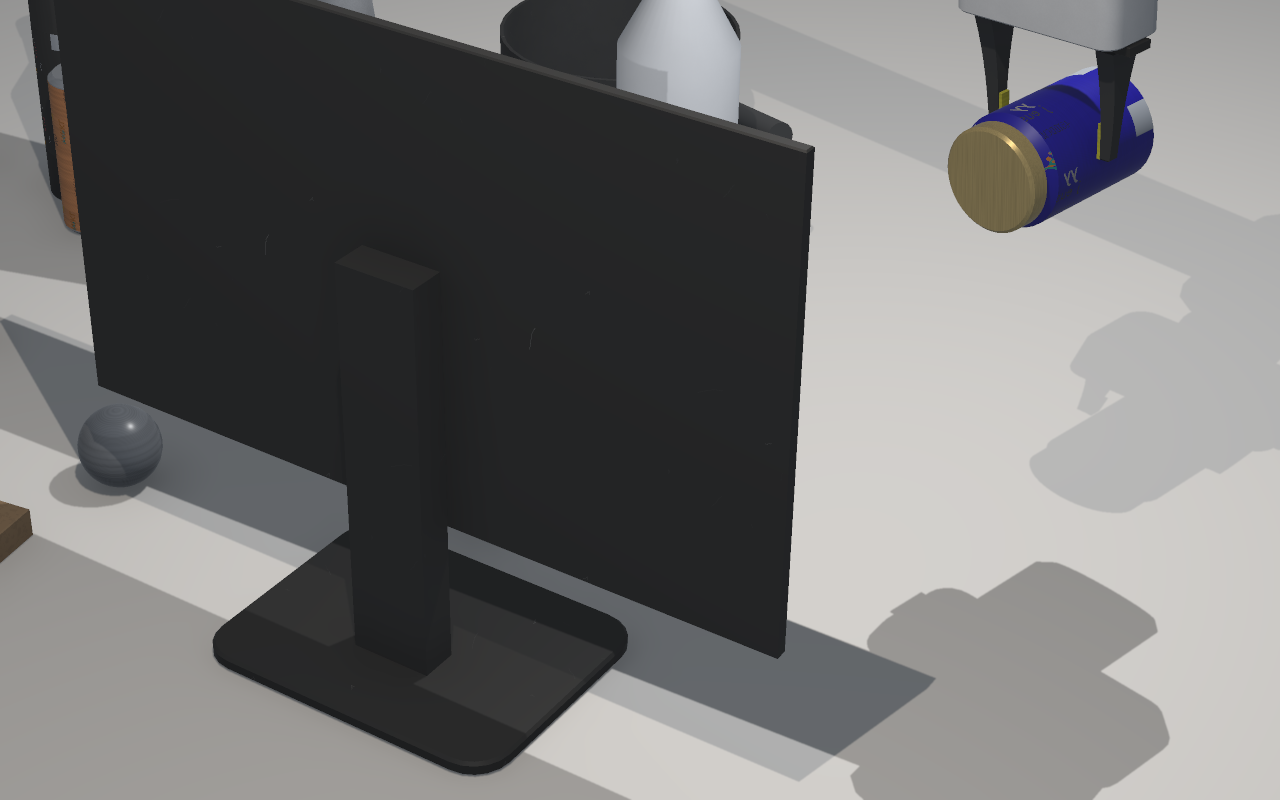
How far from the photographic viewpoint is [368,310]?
4.634 ft

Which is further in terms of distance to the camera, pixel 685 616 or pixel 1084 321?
pixel 1084 321

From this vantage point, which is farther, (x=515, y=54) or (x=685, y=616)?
(x=515, y=54)

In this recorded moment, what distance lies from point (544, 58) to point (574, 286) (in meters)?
0.858

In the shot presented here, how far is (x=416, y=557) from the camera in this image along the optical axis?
1485mm

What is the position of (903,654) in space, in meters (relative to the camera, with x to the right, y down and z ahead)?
(0.165, 0.159, 1.572)

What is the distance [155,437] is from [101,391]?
0.139 meters

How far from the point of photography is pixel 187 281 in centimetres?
152.9

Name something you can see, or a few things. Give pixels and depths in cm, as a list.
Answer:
- ball (120, 445): 167.7 cm
- jar (1044, 154): 144.3 cm

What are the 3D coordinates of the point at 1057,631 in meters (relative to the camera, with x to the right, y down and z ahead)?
(0.264, 0.147, 1.594)

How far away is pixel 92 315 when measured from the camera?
159.5 centimetres

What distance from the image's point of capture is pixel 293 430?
1.537 m

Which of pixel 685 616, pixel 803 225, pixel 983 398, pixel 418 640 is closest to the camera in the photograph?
pixel 803 225

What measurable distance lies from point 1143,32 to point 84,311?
87.3 cm

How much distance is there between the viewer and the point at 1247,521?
5.580ft

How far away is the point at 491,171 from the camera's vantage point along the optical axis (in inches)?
53.13

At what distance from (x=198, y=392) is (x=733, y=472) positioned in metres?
0.396

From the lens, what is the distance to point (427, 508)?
4.822 feet
